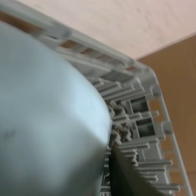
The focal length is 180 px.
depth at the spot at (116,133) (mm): 379
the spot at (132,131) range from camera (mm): 453
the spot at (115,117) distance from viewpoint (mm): 401
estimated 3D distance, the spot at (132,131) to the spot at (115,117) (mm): 81
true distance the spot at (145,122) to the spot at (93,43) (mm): 283
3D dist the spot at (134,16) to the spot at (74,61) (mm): 213
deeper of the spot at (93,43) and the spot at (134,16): spot at (134,16)
